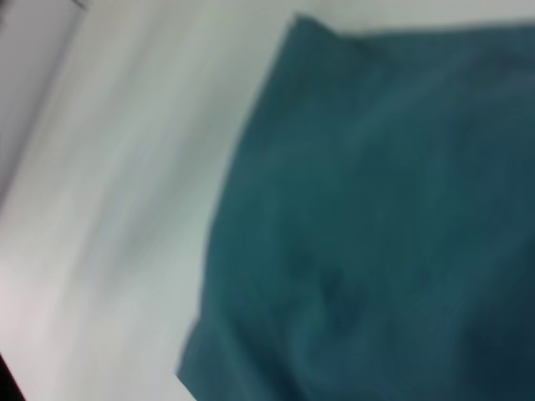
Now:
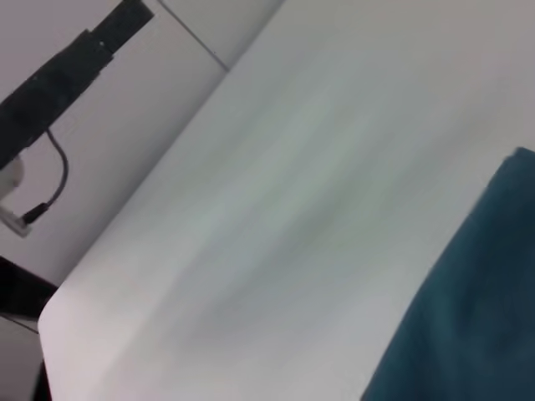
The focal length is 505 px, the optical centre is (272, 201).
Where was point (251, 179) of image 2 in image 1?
[128, 114]
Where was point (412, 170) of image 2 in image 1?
[248, 72]
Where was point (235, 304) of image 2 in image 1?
[133, 219]
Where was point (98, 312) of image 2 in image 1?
[20, 267]
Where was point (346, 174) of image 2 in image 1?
[202, 89]
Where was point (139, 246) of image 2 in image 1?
[44, 201]
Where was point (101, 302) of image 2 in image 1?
[21, 258]
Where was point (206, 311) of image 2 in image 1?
[111, 233]
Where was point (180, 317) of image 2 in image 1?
[91, 245]
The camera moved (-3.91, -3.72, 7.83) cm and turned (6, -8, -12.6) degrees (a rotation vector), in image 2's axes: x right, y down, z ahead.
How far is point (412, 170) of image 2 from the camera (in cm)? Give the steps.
Match in image 1: (248, 72)
Lens distortion: small
Without the rotation = (248, 72) rotated by (-6, 8, 12.6) degrees = (341, 132)
Parallax in x = 341 - 412 = -71 px
Pixels from centre = 341 - 272 = 69 px
Depth = (focal length × move right - pixels from centre × move ahead) / parallax = (505 × (-3.91) - 69 × 7.83) / (-71) = (-1974.55 - 540.27) / (-71) = -2514.82 / (-71) = 35.4 cm
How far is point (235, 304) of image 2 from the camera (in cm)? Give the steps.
Match in image 1: (133, 219)
Lens distortion: small
Without the rotation = (133, 219) rotated by (-6, 8, 12.6) degrees = (199, 248)
Parallax in y = 248 - 304 = -56 px
Pixels from centre = 248 - 201 = 47 px
Depth = (focal length × move down - pixels from centre × move ahead) / parallax = (505 × (-3.72) - 47 × 7.83) / (-56) = (-1878.6 - 368.01) / (-56) = -2246.61 / (-56) = 40.1 cm
